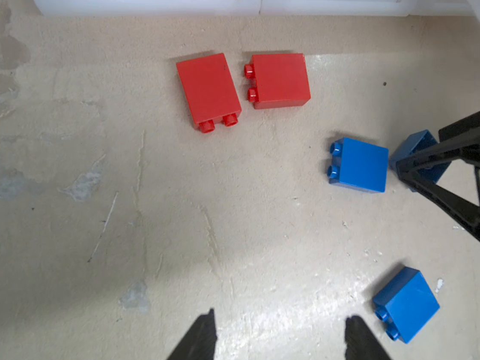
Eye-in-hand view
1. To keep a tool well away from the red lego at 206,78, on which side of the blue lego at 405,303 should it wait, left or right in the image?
right
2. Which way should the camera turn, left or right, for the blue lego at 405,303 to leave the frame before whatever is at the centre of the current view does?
left
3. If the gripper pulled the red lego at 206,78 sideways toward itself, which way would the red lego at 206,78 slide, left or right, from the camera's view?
right
